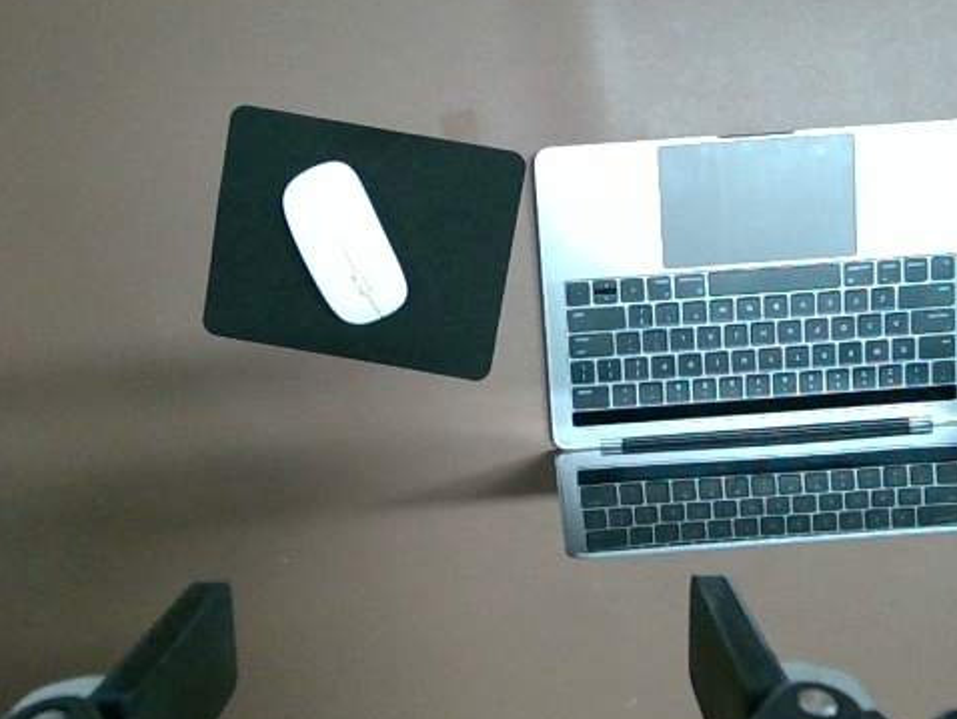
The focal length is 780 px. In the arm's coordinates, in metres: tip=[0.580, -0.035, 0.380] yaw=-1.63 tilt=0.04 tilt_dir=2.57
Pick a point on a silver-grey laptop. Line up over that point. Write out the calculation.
Silver-grey laptop: at (759, 285)
Going straight down, the gripper lands at: (510, 326)
Gap right in the picture: about 0.173 m
Gap up in the picture: about 0.026 m
Picture right, in the arm's axes = (cos(yaw), sin(yaw)) = (cos(-1.63), sin(-1.63)) = (-0.059, -0.998)
Picture up, in the arm's axes = (-sin(yaw), cos(yaw)) = (0.998, -0.059)
Move = gap right * picture right + gap up * picture up = 0.173 * (-0.059, -0.998) + 0.026 * (0.998, -0.059) = (0.016, -0.174) m
Goal = tip + move = (0.580, -0.035) + (0.016, -0.174) = (0.596, -0.209) m
Distance to move = sqrt(0.016^2 + (-0.174)^2) = 0.175 m
Lined up to begin with (within 0.02 m)? 0.175 >= 0.02, so no
